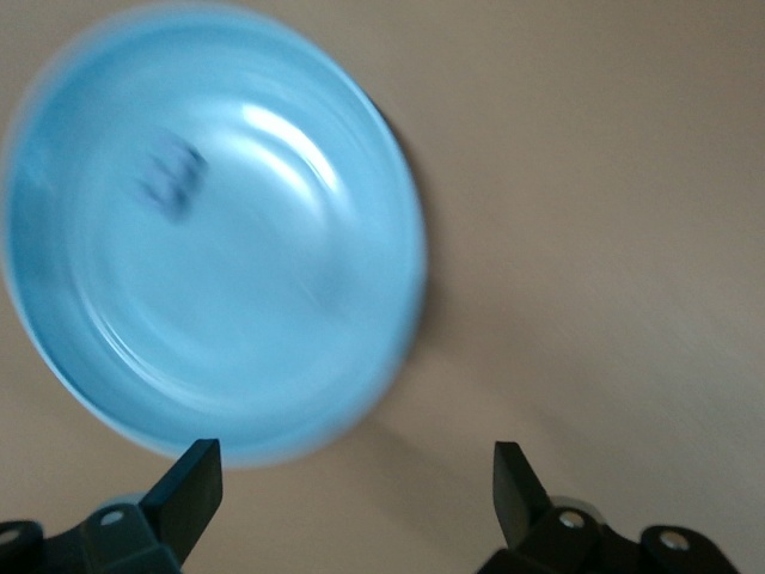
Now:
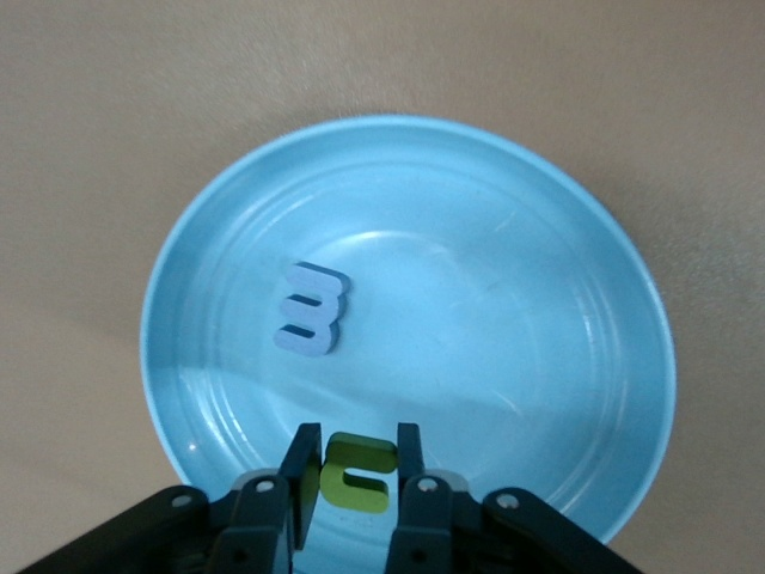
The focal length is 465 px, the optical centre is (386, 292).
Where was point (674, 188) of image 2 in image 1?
[464, 139]
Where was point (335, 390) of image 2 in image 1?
[171, 255]
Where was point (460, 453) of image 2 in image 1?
[262, 334]
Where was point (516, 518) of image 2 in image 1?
on the gripper
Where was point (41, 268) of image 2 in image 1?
out of view
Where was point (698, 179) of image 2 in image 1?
[482, 136]
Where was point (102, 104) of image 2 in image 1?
out of view
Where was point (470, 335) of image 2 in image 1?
[288, 228]
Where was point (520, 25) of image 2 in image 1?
out of view
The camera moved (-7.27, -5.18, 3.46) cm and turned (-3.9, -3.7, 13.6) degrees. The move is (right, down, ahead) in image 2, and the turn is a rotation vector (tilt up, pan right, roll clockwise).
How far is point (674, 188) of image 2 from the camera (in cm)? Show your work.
Match in image 1: (464, 139)
Lens distortion: small
With the camera's turn undone = (464, 139) rotated by (3.9, 3.7, -13.6) degrees = (454, 83)
Parallax in x = 454 - 674 = -220 px
Pixels from centre = 454 - 386 = 68 px
Depth = (focal length * move right - pixels from centre * move ahead) / parallax = (465 * (-7.27) - 68 * 3.46) / (-220) = (-3380.55 - 235.28) / (-220) = -3615.83 / (-220) = 16.4 cm
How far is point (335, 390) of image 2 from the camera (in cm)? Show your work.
Match in image 1: (171, 255)
Lens distortion: small
With the camera's turn undone = (171, 255) rotated by (3.9, 3.7, -13.6) degrees = (199, 272)
Parallax in x = 199 - 335 = -136 px
Pixels from centre = 199 - 386 = -187 px
Depth = (focal length * move right - pixels from centre * move ahead) / parallax = (465 * (-7.27) - (-187) * 3.46) / (-136) = (-3380.55 - (-647.02)) / (-136) = -2733.53 / (-136) = 20.1 cm
